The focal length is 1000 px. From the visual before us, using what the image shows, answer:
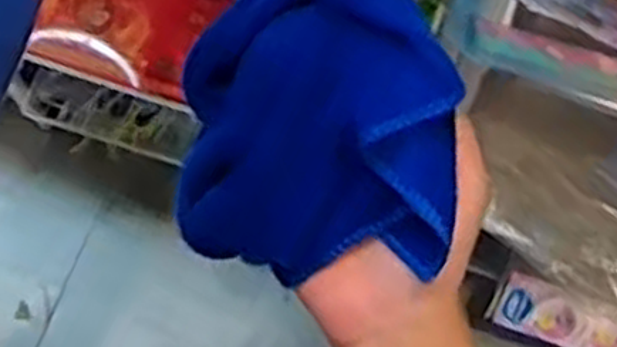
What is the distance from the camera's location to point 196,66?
45.4cm

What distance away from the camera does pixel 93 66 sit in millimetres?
799

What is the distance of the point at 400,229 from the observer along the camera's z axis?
0.429 m

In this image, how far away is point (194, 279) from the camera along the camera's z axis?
101.7 cm

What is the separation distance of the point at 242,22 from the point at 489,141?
0.284 m

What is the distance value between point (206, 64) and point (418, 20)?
0.100 metres

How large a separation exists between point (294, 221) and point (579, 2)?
23.9 centimetres

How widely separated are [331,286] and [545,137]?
0.868 feet

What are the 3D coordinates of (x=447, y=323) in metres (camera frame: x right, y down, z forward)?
(0.061, 0.065, 0.437)

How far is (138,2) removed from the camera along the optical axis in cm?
76.8

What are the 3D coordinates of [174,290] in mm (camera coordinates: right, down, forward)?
(-135, 118, 1012)

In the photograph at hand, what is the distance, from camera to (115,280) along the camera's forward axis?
40.07 inches

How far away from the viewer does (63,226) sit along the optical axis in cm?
104.1

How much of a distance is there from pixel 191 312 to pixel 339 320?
580 mm

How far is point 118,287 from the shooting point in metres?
1.015

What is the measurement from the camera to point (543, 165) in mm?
653

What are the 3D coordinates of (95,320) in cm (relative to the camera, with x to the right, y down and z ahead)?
(-21.1, 14.6, 100.2)

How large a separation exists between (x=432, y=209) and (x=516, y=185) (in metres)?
0.265
